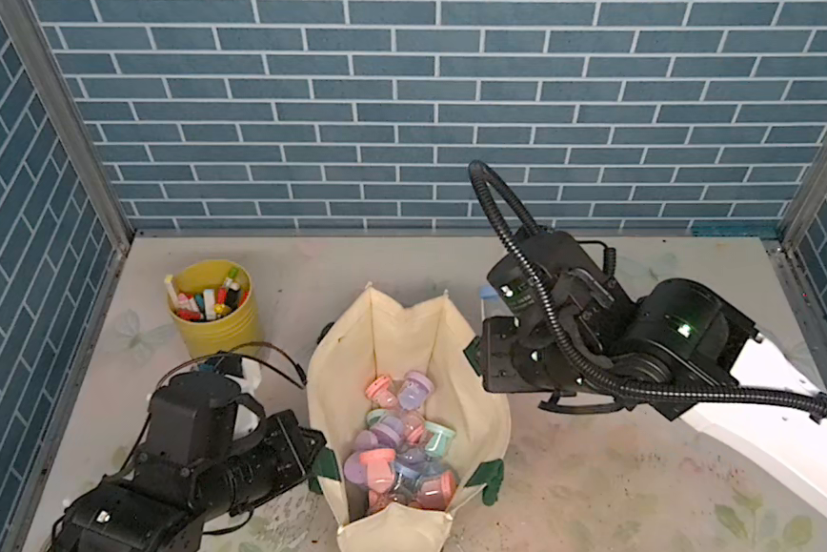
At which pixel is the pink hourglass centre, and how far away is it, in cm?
(378, 387), 97.2 cm
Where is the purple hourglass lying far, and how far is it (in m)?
(412, 387), 0.952 m
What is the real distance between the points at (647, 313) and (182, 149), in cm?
89.2
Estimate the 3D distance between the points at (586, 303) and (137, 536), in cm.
35.1
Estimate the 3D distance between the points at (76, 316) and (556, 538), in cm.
81.4
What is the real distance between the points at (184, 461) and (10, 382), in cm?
55.6
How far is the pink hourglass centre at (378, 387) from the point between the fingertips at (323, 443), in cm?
23.6
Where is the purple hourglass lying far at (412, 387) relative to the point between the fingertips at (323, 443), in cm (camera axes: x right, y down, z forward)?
8.8, -3.2, 21.0
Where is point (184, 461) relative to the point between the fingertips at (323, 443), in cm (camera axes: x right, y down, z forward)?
-7.4, -3.0, -20.8
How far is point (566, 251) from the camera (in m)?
0.483
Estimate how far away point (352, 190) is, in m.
1.202
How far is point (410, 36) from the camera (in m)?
0.988
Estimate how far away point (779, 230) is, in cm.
126.9
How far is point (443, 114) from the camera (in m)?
1.087
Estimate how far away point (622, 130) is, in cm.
111.0
